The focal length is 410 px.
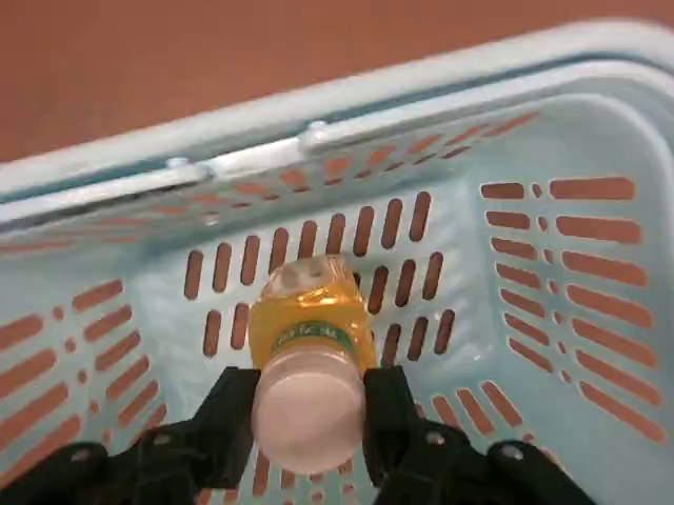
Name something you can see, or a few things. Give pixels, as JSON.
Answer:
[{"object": "juice bottle", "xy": [313, 316]}]

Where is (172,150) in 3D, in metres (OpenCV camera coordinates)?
(-0.050, -0.032, 0.120)

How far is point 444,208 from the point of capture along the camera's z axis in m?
0.305

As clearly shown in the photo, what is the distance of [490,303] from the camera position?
31.6cm

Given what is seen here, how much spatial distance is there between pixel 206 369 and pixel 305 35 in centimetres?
25.8

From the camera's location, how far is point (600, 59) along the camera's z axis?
0.124 meters

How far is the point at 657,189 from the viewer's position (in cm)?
15.1

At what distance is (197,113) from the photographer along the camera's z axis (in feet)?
0.945

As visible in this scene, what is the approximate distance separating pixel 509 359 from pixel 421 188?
143 millimetres

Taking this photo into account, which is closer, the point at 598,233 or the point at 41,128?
the point at 598,233

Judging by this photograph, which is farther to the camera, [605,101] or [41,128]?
[41,128]

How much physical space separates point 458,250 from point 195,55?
23.7 cm

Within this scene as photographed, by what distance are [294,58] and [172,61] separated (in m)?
0.085

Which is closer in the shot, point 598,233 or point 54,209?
point 54,209

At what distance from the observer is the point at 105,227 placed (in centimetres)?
18.2

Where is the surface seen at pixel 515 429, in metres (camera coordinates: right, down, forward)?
(0.112, 0.110, 0.258)

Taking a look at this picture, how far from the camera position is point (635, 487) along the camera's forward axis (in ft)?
0.625

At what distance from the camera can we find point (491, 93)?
125 mm
